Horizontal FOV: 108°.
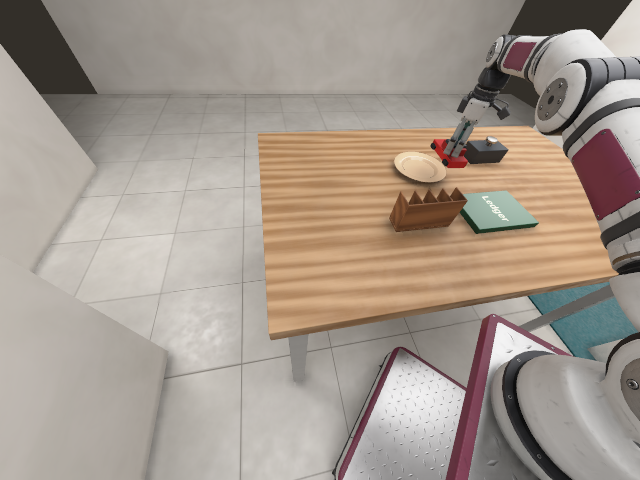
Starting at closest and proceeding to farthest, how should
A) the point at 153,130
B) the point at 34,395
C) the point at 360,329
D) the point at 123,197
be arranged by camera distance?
the point at 34,395 < the point at 360,329 < the point at 123,197 < the point at 153,130

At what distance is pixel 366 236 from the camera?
2.273 ft

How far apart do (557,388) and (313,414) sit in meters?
1.03

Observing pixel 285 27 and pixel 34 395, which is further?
pixel 285 27

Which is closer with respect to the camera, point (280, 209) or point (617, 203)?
point (617, 203)

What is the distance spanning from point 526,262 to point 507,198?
0.846ft

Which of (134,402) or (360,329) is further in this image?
(360,329)

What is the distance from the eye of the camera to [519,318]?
1.40 metres

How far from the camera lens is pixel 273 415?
1.04 meters

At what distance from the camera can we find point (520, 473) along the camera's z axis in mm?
307

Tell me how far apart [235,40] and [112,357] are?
326.4cm

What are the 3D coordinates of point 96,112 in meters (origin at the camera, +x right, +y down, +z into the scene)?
(-2.418, -1.379, 2.552)

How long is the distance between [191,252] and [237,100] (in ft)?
7.69

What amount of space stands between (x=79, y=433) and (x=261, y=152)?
3.325 ft

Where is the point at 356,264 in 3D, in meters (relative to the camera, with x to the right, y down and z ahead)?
(0.097, 0.065, 0.629)

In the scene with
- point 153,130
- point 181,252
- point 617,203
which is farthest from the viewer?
point 153,130

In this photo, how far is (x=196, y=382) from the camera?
1.10 m

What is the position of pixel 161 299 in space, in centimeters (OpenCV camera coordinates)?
(-89.2, 33.5, 132.7)

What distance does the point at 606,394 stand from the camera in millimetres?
242

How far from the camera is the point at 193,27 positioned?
8.295 ft

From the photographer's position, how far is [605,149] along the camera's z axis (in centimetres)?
28.9

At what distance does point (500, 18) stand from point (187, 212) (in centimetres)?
434.7

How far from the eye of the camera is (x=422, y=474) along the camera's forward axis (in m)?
0.78
